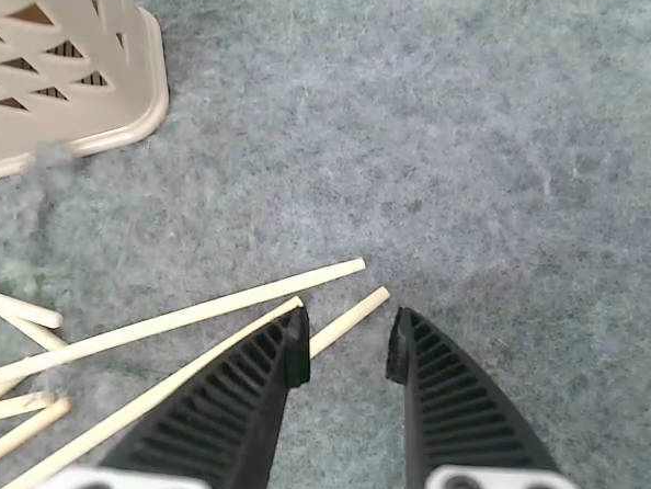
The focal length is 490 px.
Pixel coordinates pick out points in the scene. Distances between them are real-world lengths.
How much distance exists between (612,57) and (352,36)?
0.331 feet

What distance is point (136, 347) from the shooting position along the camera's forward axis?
177 mm

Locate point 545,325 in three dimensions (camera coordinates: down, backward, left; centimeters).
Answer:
(2.6, -15.6, -7.0)

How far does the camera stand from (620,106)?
17.6 centimetres

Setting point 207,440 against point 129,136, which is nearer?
point 207,440

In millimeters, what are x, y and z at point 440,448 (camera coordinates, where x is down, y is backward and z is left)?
(36, -86, -20)

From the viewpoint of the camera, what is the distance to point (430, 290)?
0.166 metres

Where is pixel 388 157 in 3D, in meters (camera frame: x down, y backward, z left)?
(-0.033, -0.185, -0.024)

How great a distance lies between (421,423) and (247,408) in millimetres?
33

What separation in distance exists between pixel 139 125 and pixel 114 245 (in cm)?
5.0

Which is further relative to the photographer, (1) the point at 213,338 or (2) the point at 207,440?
(1) the point at 213,338

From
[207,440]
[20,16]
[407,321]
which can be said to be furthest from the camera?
[20,16]

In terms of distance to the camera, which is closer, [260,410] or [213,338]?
[260,410]

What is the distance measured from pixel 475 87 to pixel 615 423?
0.412 feet

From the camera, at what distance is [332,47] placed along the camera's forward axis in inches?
8.14

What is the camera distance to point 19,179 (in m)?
0.210

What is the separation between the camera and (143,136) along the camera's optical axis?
0.676 feet

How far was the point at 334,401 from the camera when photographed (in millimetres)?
159

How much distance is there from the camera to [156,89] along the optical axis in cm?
20.6

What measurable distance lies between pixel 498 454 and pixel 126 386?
133mm

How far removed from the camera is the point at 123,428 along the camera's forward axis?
16.7cm

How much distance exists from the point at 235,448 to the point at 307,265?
0.310 ft

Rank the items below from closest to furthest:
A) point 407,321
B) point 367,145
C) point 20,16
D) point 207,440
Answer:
point 207,440
point 407,321
point 20,16
point 367,145
